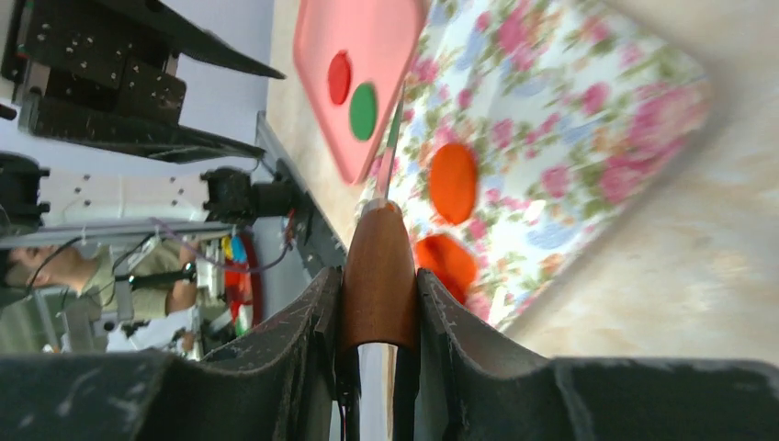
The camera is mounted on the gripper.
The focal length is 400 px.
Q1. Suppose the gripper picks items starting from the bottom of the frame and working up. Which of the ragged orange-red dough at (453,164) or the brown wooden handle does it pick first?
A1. the brown wooden handle

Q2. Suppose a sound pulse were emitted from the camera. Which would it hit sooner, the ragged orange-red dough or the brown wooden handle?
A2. the brown wooden handle

